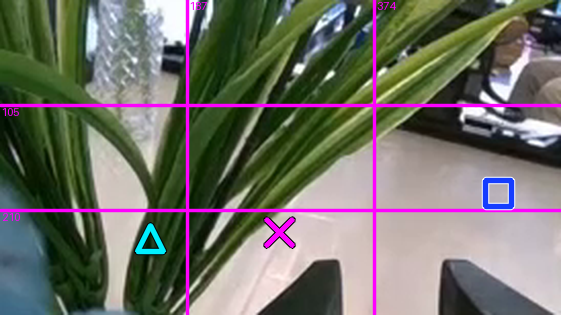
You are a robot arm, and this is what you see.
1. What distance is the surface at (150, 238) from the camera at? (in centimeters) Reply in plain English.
The image puts the surface at (150, 238) at a depth of 15.0 cm.
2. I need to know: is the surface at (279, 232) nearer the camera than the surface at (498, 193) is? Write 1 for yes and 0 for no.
1
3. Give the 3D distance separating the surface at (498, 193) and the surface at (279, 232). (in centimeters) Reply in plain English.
In the real scene, the surface at (498, 193) and the surface at (279, 232) are separated by 24.9 cm, point to point.
